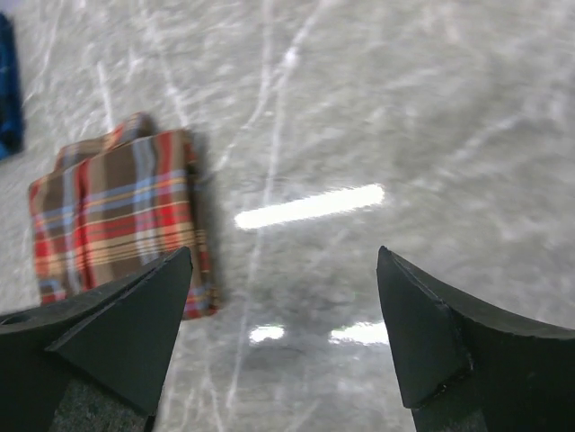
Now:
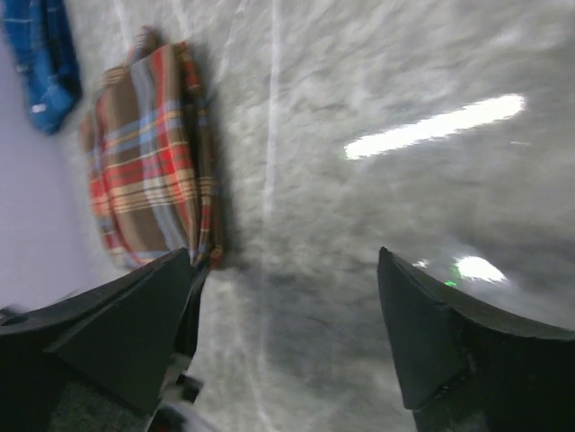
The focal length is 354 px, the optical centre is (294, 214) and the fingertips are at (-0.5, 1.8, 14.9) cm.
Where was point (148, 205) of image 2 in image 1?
[136, 255]
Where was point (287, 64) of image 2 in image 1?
[282, 170]
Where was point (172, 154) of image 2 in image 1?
[173, 210]
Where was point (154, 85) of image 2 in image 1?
[158, 157]
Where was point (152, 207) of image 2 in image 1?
[140, 256]
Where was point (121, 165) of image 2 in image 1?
[107, 221]
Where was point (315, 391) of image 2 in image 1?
[285, 409]
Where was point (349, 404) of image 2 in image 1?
[317, 411]
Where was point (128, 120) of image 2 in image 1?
[120, 183]
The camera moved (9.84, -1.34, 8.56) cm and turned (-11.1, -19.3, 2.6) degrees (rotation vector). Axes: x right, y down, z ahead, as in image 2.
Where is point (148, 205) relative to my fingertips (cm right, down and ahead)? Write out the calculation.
Same point in image 1: (136, 255)
Lens distortion: small
Corrected for the turn = (136, 255) rotated by (11.1, 19.3, -2.6) degrees = (266, 189)
Disparity in x = 266 - 148 = 118 px
Pixels from centre = 266 - 294 = -28 px
Depth = (focal length × move right - pixels from centre × move ahead) / disparity = (354 × 9.84 - (-28) × 8.56) / 118 = (3483.36 - (-239.68)) / 118 = 3723.04 / 118 = 31.6 cm
Right of the camera = (x - centre x) × depth / focal length = (148 - 294) × 31.6 / 354 = -13.0 cm
Down from the camera = (y - centre y) × depth / focal length = (205 - 214) × 31.6 / 354 = -0.8 cm
Offset = (right, down, depth) - fingertips = (-13.0, -0.8, 31.6) - (-0.5, 1.8, 14.9) = (-12.5, -2.6, 16.7) cm
Would closing now pinch that exact spot? no
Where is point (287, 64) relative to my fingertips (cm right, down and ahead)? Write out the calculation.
Same point in image 1: (282, 170)
Lens distortion: small
Corrected for the turn = (282, 170) rotated by (11.1, 19.3, -2.6) degrees = (403, 91)
Disparity in x = 403 - 287 = 116 px
Pixels from centre = 403 - 294 = 109 px
Depth = (focal length × move right - pixels from centre × move ahead) / disparity = (354 × 9.84 - 109 × 8.56) / 116 = (3483.36 - 933.04) / 116 = 2550.32 / 116 = 22.0 cm
Right of the camera = (x - centre x) × depth / focal length = (287 - 294) × 22.0 / 354 = -0.4 cm
Down from the camera = (y - centre y) × depth / focal length = (64 - 214) × 22.0 / 354 = -9.3 cm
Offset = (right, down, depth) - fingertips = (-0.4, -9.3, 22.0) - (-0.5, 1.8, 14.9) = (0.1, -11.1, 7.1) cm
Would closing now pinch that exact spot? no
